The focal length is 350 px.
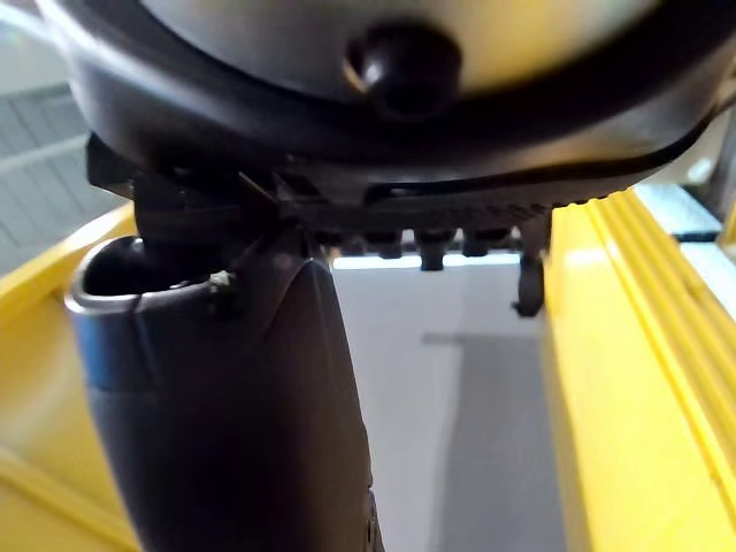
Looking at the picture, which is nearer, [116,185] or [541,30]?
[541,30]

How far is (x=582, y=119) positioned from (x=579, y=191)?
18mm

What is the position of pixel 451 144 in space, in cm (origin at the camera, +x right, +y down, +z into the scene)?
(1.2, -2.1, 5.4)

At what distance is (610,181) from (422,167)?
0.037 metres

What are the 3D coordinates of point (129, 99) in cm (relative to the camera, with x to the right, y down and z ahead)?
(-3.9, -2.9, 5.5)

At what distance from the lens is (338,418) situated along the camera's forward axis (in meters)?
0.080

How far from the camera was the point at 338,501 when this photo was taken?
80 mm

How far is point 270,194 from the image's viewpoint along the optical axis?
6.6cm

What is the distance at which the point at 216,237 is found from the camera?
6.4 centimetres

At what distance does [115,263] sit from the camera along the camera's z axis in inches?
2.56

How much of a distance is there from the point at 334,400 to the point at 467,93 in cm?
6.5

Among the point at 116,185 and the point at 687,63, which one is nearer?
the point at 687,63

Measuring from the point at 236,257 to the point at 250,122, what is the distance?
0.023 meters

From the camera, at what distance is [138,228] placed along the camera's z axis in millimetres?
65

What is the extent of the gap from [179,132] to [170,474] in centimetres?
5.4

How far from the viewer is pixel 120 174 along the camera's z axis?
77mm

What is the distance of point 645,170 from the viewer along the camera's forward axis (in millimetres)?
65

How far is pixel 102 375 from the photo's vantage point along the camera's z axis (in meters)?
0.050

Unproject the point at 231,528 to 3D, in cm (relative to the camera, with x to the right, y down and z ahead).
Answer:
(-2.5, 4.4, 6.1)

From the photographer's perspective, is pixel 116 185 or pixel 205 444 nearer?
pixel 205 444
